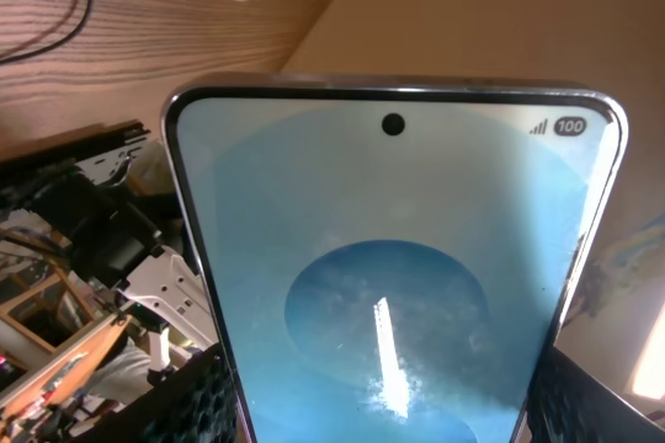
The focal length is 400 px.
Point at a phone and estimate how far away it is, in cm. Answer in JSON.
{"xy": [392, 202], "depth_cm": 6.7}
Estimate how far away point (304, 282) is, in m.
0.075
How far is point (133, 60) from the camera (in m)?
0.431
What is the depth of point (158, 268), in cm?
43.0
